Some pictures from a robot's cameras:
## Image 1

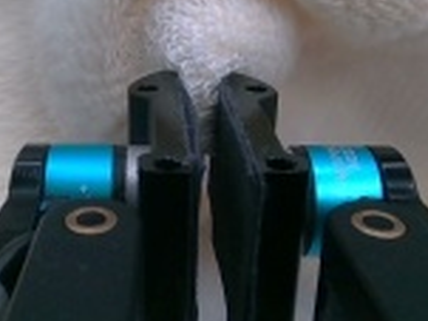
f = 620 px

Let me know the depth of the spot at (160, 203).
About 8.3 centimeters
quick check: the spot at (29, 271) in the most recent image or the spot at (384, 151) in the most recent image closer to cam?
The spot at (29, 271) in the most recent image
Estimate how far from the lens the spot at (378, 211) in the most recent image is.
About 7.9 centimeters
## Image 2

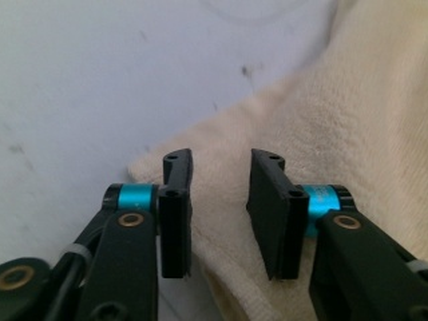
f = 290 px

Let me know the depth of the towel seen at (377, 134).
About 11.6 centimeters
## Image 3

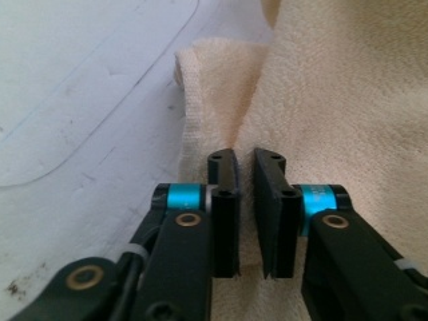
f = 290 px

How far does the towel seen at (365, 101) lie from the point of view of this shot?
About 11.7 centimeters
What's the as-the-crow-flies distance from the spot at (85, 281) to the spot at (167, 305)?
About 1.9 centimeters
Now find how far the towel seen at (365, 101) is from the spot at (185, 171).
About 7.8 centimeters
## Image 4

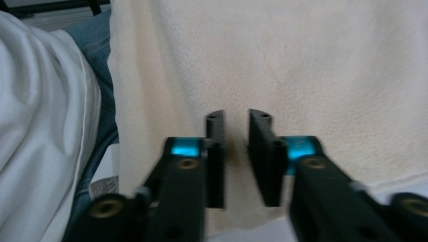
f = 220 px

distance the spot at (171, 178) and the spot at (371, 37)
About 24.4 centimeters
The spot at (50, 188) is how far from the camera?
About 19.5 centimeters
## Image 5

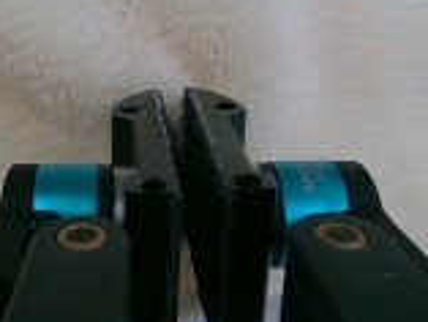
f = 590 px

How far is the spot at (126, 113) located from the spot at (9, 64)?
About 3.5 centimeters
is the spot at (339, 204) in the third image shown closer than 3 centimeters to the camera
No
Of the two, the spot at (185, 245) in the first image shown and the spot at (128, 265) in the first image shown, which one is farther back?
The spot at (185, 245) in the first image shown
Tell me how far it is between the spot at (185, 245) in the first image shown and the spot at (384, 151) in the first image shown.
About 3.1 centimeters
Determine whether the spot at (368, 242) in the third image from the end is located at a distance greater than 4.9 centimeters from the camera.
Yes
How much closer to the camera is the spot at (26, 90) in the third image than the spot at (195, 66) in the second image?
3.1 centimeters
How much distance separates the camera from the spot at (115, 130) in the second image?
About 12.9 centimeters
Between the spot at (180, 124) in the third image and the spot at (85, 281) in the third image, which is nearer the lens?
The spot at (85, 281) in the third image
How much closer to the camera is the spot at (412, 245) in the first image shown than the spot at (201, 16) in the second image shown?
8.9 centimeters
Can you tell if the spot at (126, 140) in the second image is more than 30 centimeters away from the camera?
No
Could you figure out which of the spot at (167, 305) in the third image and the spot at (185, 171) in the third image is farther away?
The spot at (185, 171) in the third image
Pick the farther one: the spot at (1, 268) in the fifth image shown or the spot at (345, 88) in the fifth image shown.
The spot at (345, 88) in the fifth image shown
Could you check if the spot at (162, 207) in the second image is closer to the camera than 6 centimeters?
No
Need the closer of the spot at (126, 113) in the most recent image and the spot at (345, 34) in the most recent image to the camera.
The spot at (126, 113) in the most recent image
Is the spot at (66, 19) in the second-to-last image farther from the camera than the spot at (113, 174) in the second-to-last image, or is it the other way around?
The spot at (66, 19) in the second-to-last image
